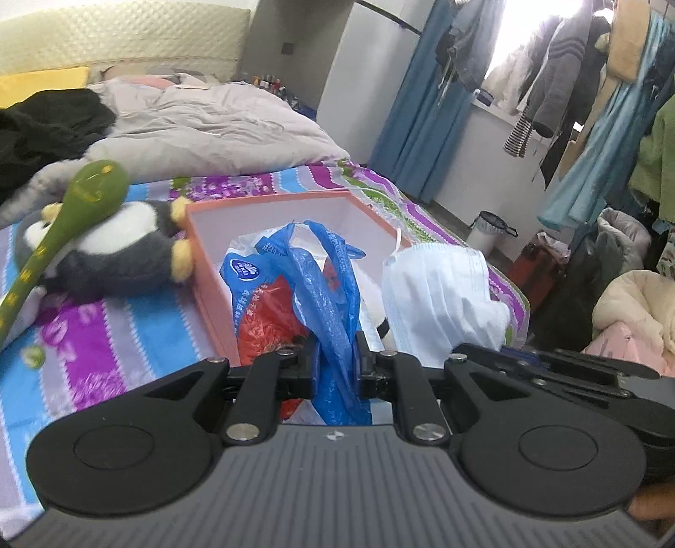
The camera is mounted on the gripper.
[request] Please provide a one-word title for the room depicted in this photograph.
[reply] Bedroom
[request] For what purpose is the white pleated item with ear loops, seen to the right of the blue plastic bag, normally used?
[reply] It is normally worn over the nose and mouth to help limit the spread of germs and particles.
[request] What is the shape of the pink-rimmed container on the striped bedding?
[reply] Rectangular, like an open box
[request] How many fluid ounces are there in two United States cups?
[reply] 16 fluid ounces
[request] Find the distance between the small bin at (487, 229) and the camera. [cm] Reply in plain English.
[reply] Somewhere near 198.5 cm.
